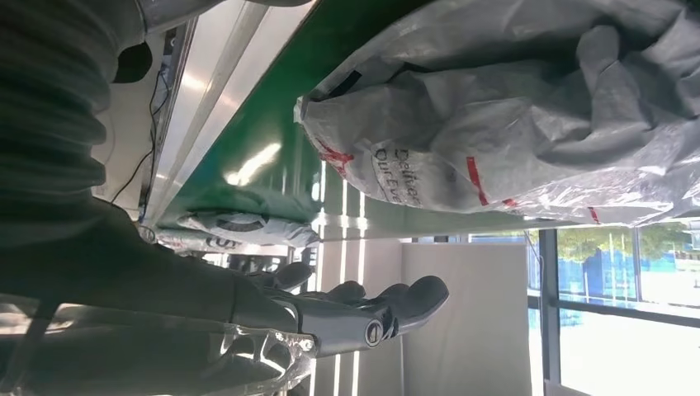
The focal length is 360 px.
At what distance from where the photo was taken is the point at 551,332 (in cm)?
286.7

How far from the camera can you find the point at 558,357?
282.3 cm

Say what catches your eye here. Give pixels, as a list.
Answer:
- crumpled package (512,124)
